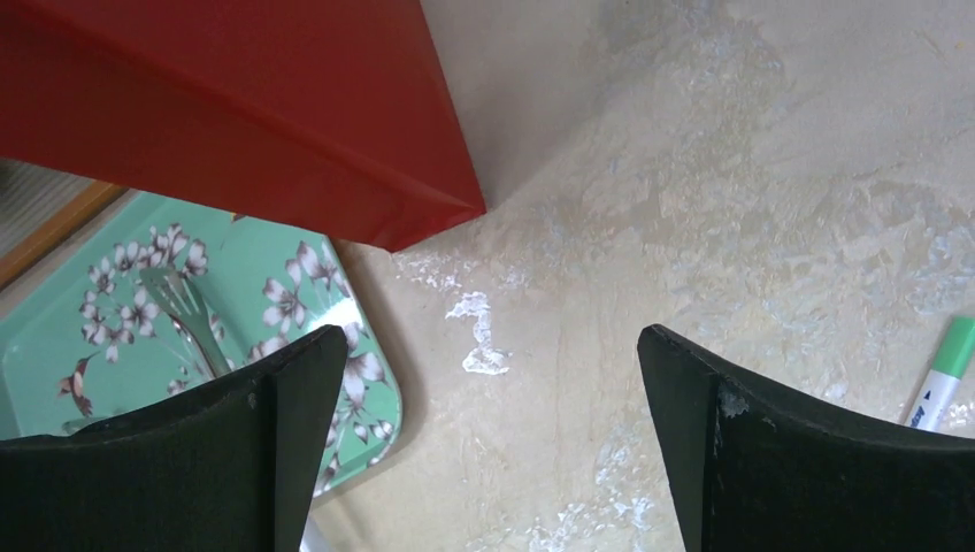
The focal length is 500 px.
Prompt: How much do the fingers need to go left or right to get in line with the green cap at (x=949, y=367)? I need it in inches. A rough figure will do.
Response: Right 9 inches

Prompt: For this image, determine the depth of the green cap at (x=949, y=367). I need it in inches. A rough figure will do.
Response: 10 inches

